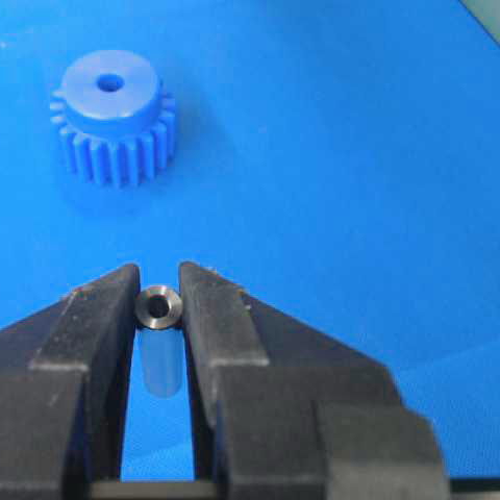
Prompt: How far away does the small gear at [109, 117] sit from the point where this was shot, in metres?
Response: 0.312 metres, roughly.

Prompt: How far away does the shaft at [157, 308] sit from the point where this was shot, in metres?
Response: 0.155 metres, roughly.

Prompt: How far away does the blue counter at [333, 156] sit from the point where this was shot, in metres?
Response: 0.358 metres, roughly.

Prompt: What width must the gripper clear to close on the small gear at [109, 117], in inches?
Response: Approximately 2.4 inches.

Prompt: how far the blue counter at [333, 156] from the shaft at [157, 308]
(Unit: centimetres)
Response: The distance is about 23.2 centimetres.

